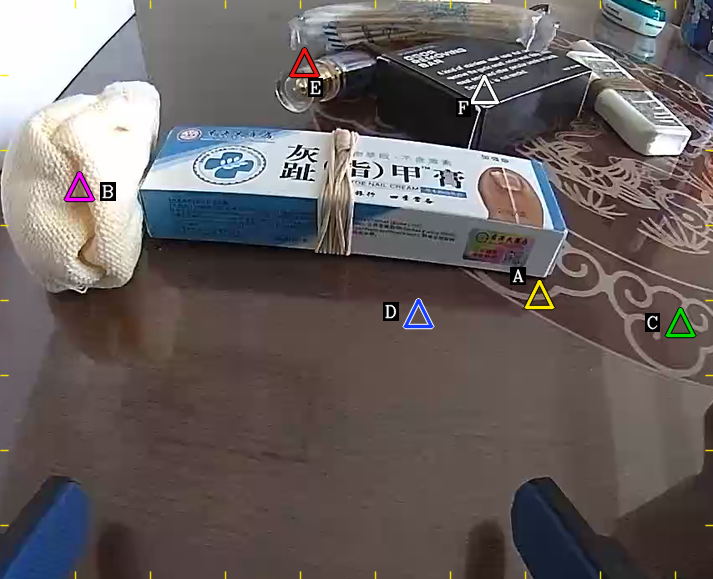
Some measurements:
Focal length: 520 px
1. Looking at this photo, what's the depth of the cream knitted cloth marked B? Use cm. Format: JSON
{"answer_cm": 13}
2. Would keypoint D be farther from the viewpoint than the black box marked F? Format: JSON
{"answer": false}
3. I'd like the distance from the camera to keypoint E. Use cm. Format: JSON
{"answer_cm": 27}
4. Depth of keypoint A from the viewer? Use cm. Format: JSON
{"answer_cm": 17}
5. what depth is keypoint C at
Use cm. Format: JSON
{"answer_cm": 17}
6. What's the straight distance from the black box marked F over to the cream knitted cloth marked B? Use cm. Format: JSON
{"answer_cm": 16}
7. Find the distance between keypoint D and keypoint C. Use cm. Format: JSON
{"answer_cm": 11}
